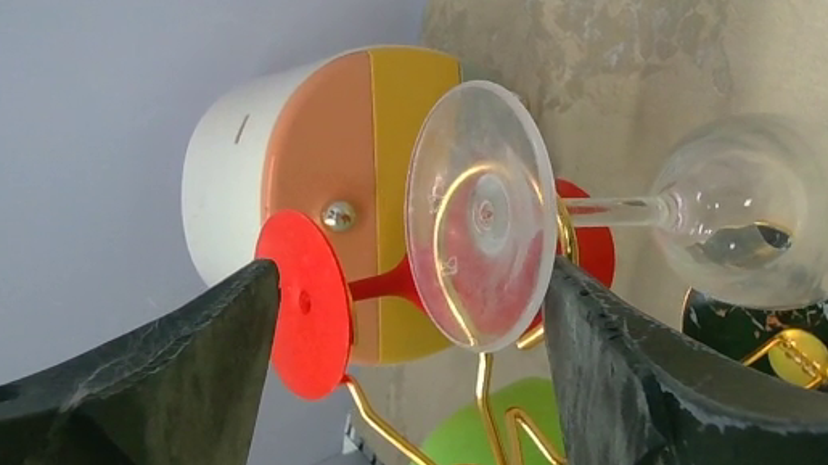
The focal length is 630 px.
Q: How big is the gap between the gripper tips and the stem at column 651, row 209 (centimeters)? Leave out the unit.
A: 10.7
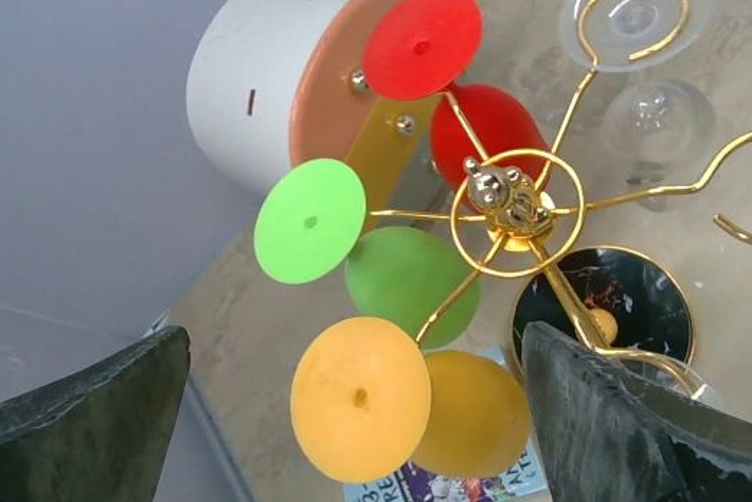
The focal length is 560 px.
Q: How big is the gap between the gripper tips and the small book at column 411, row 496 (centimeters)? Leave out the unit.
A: 43.5
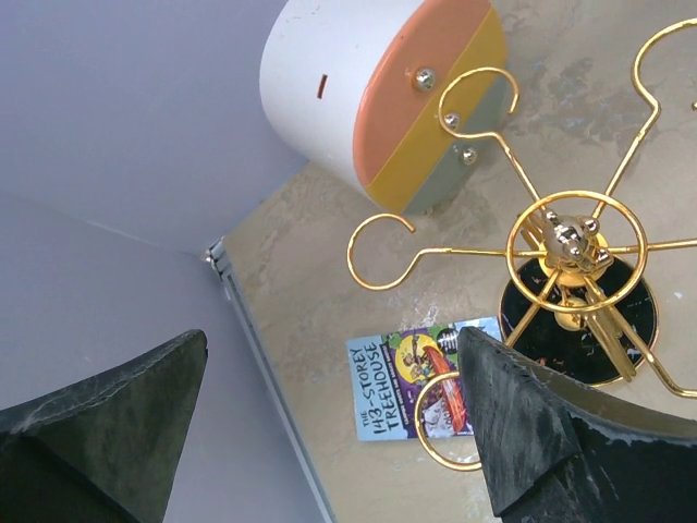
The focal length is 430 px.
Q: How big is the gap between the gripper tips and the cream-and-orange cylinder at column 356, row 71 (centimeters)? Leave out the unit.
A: 30.4
